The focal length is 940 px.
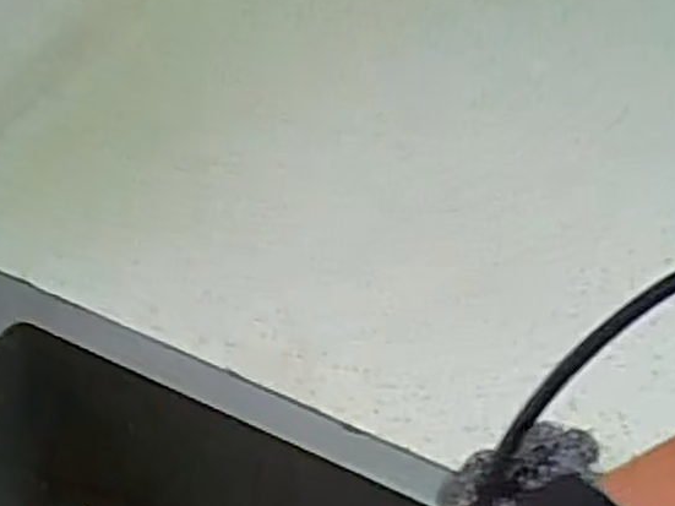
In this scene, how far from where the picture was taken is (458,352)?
22.00 inches

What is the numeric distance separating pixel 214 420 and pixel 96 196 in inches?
7.42

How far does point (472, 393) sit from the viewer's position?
54.1 cm

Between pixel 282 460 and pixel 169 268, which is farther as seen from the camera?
pixel 169 268

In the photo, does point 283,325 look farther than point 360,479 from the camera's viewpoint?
Yes

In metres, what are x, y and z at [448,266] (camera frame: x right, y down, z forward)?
(0.071, 0.008, 0.600)

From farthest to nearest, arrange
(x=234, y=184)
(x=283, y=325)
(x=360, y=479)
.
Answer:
(x=234, y=184) > (x=283, y=325) > (x=360, y=479)

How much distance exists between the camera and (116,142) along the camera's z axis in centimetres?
66.7

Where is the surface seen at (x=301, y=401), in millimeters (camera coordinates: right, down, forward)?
(-20, 82, 533)

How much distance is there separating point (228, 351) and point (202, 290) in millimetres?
46

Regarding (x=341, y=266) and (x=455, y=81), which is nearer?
(x=341, y=266)

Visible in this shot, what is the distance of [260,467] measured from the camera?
0.542 meters

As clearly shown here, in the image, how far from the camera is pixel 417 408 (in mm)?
533

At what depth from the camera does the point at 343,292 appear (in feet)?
1.897

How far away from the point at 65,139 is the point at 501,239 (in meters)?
0.311

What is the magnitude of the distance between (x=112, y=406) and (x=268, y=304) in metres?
0.108

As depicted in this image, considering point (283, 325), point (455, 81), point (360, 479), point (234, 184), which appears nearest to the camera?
point (360, 479)

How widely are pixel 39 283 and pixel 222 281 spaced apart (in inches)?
4.38

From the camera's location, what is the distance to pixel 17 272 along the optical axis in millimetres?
576

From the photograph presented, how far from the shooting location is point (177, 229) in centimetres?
61.2

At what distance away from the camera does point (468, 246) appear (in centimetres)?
61.4

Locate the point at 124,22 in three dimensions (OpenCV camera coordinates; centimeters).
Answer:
(-16.3, -17.6, 70.0)

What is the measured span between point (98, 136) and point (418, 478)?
335 millimetres
